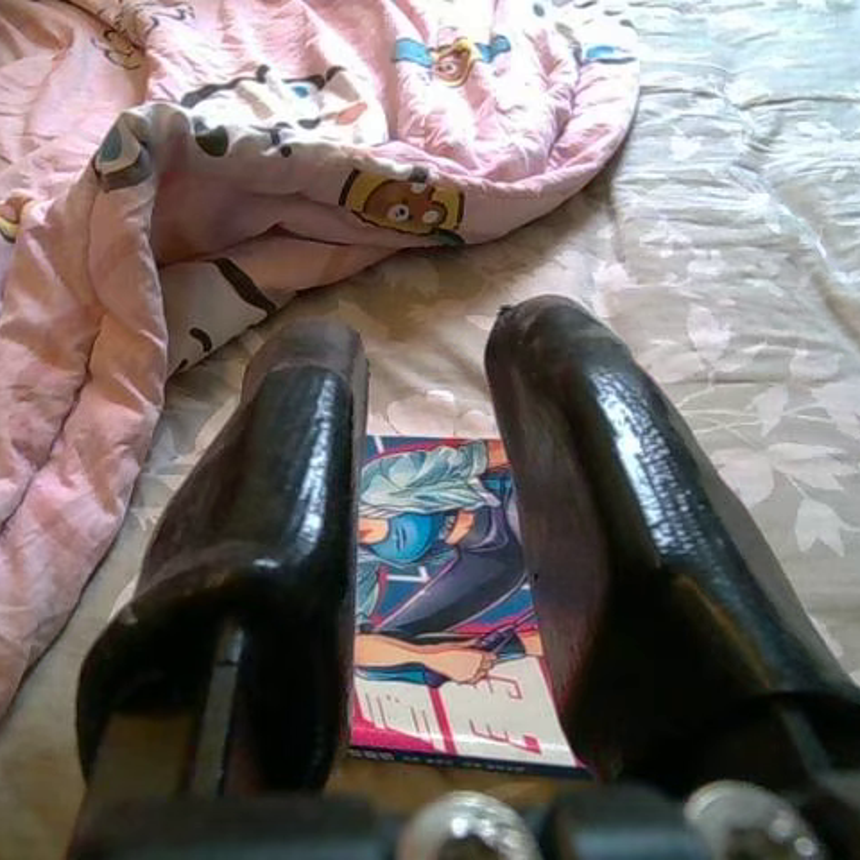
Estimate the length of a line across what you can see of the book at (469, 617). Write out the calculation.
Actual size ~ 14.5 cm
Edge pixels: (466, 765), (474, 439)
Size in pixels = sqrt((474 - 466)**2 + (765 - 439)**2) = 326 px
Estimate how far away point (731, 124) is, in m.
0.587
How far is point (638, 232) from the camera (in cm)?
49.0
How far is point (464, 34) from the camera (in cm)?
65.7
